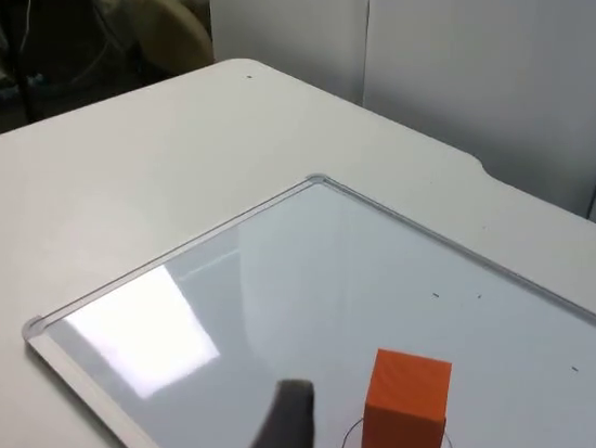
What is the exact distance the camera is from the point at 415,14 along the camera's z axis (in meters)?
0.916

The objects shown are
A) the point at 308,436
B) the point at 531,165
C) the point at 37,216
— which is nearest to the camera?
the point at 308,436

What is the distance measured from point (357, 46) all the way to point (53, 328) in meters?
0.642

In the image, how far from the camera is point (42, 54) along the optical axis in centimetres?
237.4

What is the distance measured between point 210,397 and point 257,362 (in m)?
0.053

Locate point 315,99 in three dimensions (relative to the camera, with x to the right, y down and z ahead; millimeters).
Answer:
(27, -191, 1022)

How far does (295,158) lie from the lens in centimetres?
86.8

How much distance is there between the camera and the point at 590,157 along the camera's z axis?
0.809 metres

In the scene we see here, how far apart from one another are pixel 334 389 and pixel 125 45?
6.351 ft

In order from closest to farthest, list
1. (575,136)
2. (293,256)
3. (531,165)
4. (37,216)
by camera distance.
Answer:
1. (293,256)
2. (37,216)
3. (575,136)
4. (531,165)

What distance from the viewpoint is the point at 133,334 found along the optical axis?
59.0cm

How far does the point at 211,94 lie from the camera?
1022mm

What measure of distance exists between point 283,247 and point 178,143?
0.891ft

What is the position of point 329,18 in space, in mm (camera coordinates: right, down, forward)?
(49, -316, 1041)

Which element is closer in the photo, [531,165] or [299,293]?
[299,293]

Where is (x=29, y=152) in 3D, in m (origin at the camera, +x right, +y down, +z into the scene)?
(-0.345, -0.092, 0.858)

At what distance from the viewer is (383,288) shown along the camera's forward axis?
654 millimetres

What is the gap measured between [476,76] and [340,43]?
0.813 ft

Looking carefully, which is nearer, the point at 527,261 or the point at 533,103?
the point at 527,261

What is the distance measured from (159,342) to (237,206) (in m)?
0.231

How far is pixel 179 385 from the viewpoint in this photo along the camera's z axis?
0.543 meters

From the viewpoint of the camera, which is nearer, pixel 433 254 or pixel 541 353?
pixel 541 353

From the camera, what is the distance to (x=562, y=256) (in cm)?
71.3
